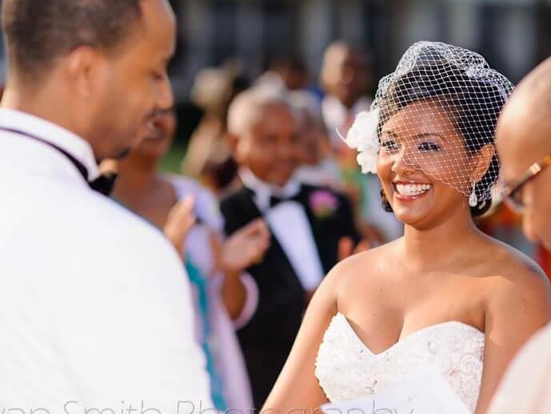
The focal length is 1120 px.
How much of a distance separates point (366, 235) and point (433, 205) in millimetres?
2868

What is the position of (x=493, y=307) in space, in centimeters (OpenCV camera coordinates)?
(60, 28, 309)

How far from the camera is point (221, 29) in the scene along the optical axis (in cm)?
3261

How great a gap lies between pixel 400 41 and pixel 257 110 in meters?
25.6

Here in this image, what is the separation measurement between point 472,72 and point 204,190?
256cm

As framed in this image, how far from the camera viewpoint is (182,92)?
31.4 meters

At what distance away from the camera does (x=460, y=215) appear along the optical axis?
3365 millimetres

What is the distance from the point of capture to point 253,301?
5.35 m

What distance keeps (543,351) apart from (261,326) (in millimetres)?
3516

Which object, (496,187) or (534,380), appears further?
(496,187)

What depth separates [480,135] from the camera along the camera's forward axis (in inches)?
132

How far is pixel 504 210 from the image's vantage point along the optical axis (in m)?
7.20

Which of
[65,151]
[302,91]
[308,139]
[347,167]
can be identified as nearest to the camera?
[65,151]

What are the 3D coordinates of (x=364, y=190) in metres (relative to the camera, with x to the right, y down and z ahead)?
(0.64, -0.12, 8.10)

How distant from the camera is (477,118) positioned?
336cm

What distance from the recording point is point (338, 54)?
10223 mm

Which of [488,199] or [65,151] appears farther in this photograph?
[488,199]

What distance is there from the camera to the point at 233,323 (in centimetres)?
543

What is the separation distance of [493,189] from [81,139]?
1458 millimetres

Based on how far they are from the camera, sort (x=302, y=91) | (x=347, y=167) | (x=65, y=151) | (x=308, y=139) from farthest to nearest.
(x=302, y=91) → (x=347, y=167) → (x=308, y=139) → (x=65, y=151)

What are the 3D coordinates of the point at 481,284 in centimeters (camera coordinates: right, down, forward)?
(58, 22, 314)

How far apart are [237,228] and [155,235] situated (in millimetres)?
3465
